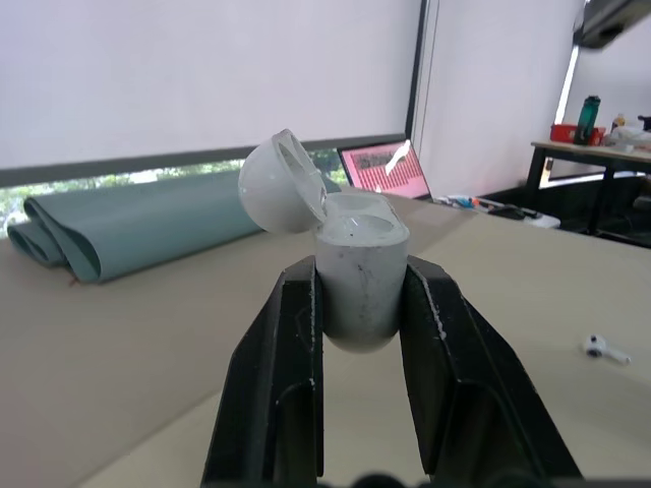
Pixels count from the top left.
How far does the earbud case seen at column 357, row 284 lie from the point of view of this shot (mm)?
80 mm, roughly.
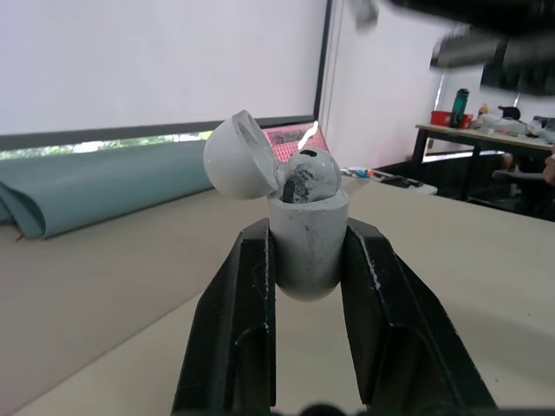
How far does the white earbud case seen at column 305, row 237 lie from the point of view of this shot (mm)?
79 mm, roughly.
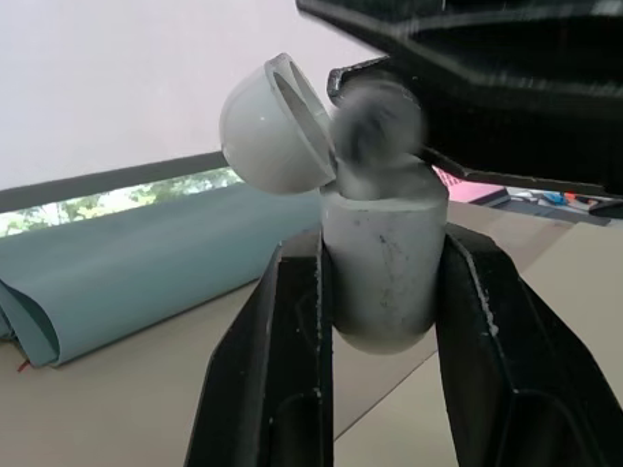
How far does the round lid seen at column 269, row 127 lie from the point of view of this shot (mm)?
74 mm, roughly.
